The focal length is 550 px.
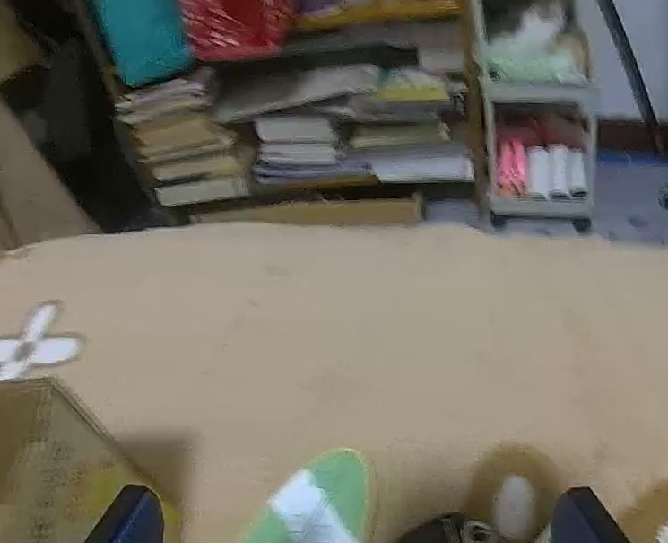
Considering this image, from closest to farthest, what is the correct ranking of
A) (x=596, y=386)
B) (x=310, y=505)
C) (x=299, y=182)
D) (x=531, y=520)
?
(x=531, y=520), (x=310, y=505), (x=596, y=386), (x=299, y=182)

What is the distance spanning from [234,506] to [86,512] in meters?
0.090

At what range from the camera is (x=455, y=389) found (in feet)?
0.896

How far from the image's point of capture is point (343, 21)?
882 millimetres

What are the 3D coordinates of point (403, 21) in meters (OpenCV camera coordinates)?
(0.119, -0.449, 0.910)

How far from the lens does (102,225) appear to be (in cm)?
119.3

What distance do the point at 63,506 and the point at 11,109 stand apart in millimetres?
1064

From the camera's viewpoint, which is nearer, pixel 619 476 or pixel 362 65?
pixel 619 476

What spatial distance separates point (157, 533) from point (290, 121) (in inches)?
39.10

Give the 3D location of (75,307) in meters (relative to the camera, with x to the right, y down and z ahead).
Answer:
(-0.200, 0.023, 0.396)

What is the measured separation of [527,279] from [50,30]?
45.12 inches

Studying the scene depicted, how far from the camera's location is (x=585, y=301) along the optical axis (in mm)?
301

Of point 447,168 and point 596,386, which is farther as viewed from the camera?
point 447,168

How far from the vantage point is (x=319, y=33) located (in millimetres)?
931

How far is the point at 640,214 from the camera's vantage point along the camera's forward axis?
3.248 ft

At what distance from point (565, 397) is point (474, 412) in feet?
0.155

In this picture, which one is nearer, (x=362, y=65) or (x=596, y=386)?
(x=596, y=386)

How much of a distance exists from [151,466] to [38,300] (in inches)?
8.88

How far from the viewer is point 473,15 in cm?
80.0

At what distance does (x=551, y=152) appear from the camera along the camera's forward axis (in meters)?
0.982

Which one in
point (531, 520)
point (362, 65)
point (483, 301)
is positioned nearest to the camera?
point (531, 520)

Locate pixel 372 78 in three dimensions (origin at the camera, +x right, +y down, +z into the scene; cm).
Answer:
(6.8, -35.7, 97.6)

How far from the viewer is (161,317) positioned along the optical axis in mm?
364
